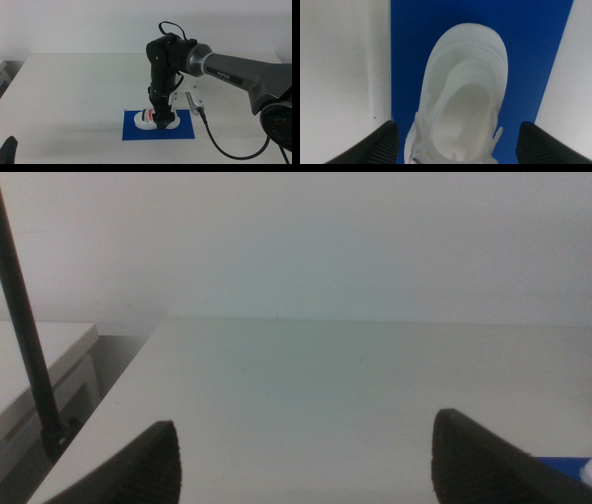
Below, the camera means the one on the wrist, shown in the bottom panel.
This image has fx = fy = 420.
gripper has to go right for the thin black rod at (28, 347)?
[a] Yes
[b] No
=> [b]
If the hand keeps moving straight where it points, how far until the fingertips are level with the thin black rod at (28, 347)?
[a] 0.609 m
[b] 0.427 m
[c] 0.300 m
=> [c]
